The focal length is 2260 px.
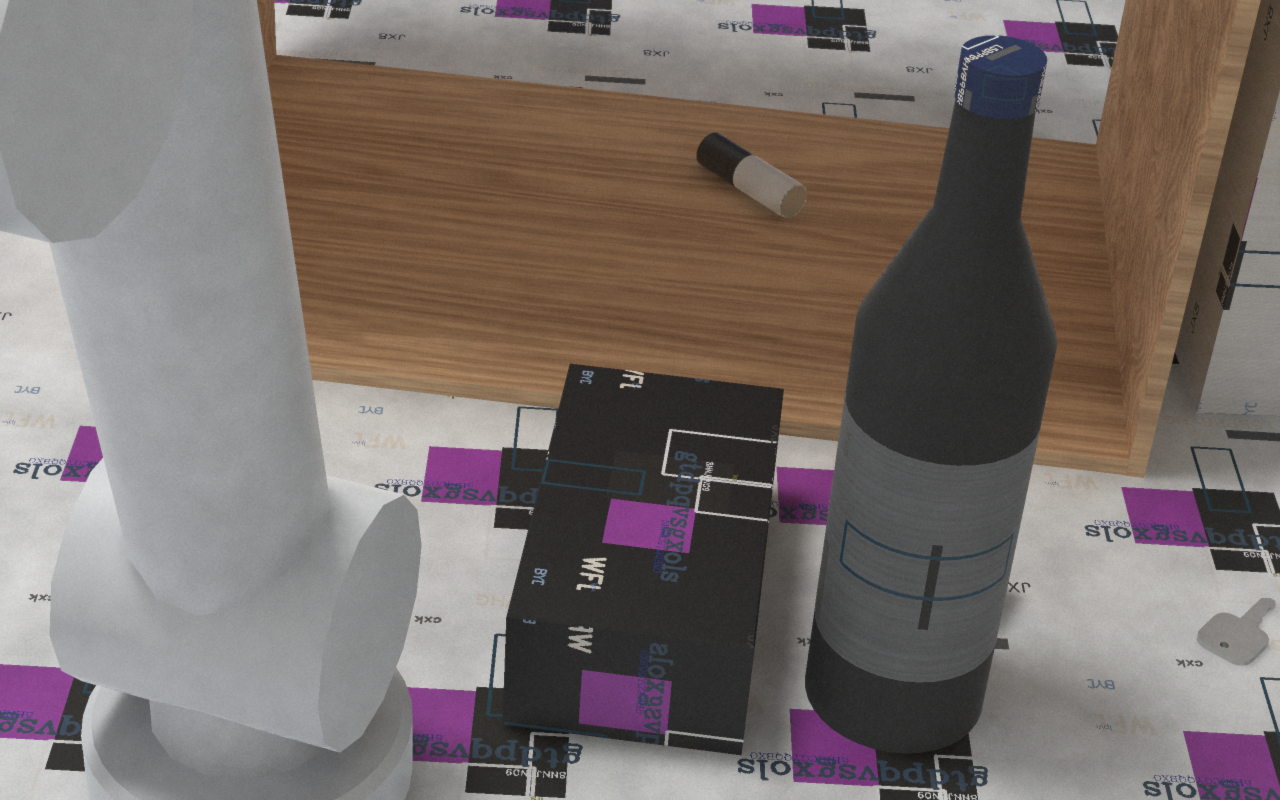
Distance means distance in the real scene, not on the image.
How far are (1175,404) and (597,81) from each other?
0.431 m

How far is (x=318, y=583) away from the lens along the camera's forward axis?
2.582ft

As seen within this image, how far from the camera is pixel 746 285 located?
1.194 metres

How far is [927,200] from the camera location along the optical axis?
4.190 feet

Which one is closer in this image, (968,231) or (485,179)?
(968,231)

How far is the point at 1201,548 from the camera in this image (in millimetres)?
1052

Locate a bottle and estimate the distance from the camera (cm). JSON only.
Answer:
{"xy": [938, 435], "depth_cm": 83.5}

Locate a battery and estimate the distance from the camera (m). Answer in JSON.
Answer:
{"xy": [751, 175], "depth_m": 1.254}

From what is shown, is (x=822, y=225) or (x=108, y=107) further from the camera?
(x=822, y=225)

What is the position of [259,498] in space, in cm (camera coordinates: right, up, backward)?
(-12.8, -3.3, -75.8)

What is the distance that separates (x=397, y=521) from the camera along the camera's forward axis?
2.730 feet

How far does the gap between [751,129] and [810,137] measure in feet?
0.115

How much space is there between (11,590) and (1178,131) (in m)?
0.570

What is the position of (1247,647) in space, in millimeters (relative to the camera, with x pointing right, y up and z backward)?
(267, -109, -993)

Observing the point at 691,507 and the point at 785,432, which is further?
the point at 785,432

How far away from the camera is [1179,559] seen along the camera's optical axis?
1044mm

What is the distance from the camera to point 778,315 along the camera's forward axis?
46.16 inches

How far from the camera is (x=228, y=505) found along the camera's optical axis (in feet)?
2.469

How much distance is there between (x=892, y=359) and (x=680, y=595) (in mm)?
145
